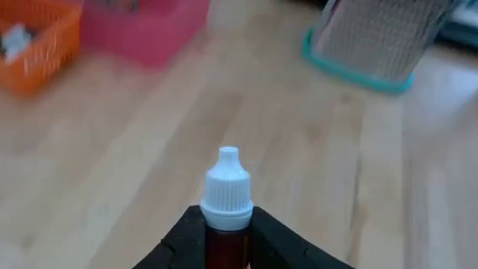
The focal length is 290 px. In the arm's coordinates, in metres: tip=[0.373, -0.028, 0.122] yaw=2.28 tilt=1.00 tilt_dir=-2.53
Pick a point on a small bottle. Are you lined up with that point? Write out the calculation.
Small bottle: pixel (226, 205)
Spot straight below the gripper: (226, 217)
Error right in the picture ≈ -0.005 m
Error up in the picture ≈ -0.006 m (as if seen from straight overhead; perspective puts the point's pixel above the landing spot)
Picture right, in the arm's axes = (cos(yaw), sin(yaw)) = (cos(2.28), sin(2.28)) = (-0.651, 0.759)
Picture up, in the arm's axes = (-sin(yaw), cos(yaw)) = (-0.759, -0.651)
Move = error right × picture right + error up × picture up = -0.005 × (-0.651, 0.759) + (-0.006) × (-0.759, -0.651) = (0.008, 0.000) m
New position = tip + move = (0.373, -0.028) + (0.008, 0.000) = (0.381, -0.028) m
Length of the move = √(0.008² + 0.000²) = 0.008 m
Lined up (within 0.02 m)? 0.008 < 0.02, so yes
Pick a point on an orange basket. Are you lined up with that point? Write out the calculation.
Orange basket: pixel (49, 17)
Spot straight below the gripper: (226, 217)
Error right in the picture ≈ -0.172 m
Error up in the picture ≈ 0.288 m
Picture right, in the arm's axes = (cos(yaw), sin(yaw)) = (cos(2.28), sin(2.28)) = (-0.651, 0.759)
Picture up, in the arm's axes = (-sin(yaw), cos(yaw)) = (-0.759, -0.651)
Move = error right × picture right + error up × picture up = -0.172 × (-0.651, 0.759) + 0.288 × (-0.759, -0.651) = (-0.107, -0.318) m
New position = tip + move = (0.373, -0.028) + (-0.107, -0.318) = (0.266, -0.346) m
Length of the move = √((-0.107)² + (-0.318)²) = 0.336 m
Lined up (within 0.02 m)? 0.336 ≥ 0.02, so no
